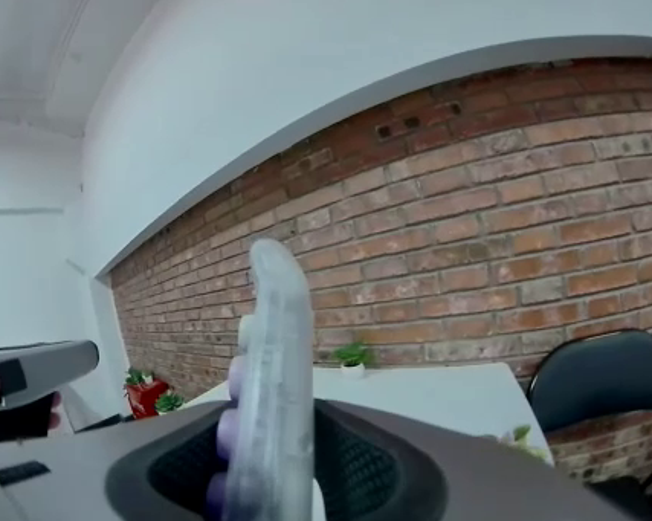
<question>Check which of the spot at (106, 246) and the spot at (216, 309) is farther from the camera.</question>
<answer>the spot at (106, 246)</answer>
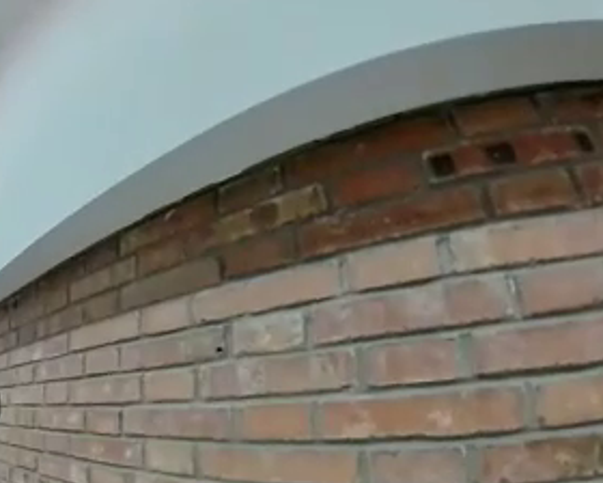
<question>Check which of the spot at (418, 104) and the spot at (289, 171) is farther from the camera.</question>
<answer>the spot at (289, 171)</answer>
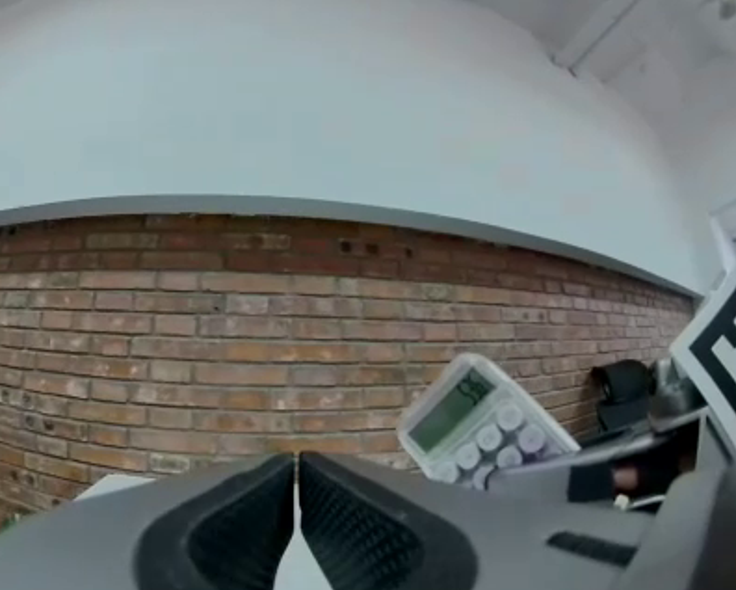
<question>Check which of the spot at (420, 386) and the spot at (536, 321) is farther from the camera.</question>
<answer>the spot at (536, 321)</answer>
